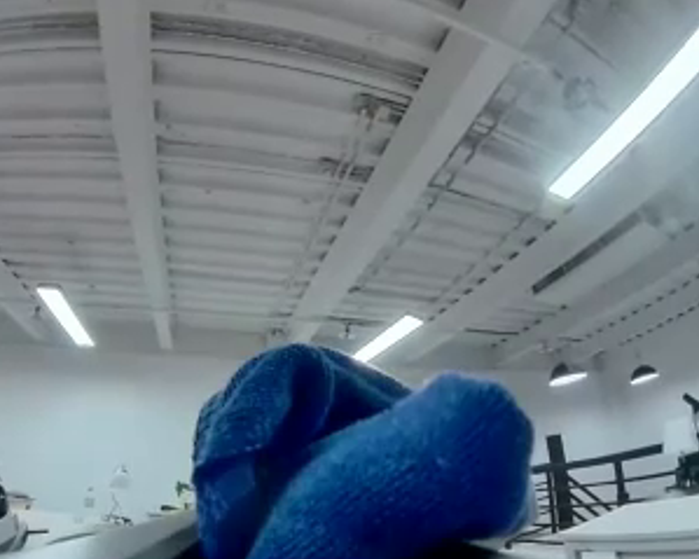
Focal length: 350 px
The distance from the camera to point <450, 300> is 4.00 m.
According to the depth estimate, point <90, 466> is 2.58 m from the camera.
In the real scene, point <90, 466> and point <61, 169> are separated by 2.83 m, point to point.
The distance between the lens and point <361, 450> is 0.08 m.
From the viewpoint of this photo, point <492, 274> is 3.52 m away.
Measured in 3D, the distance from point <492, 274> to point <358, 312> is 1.44 m.
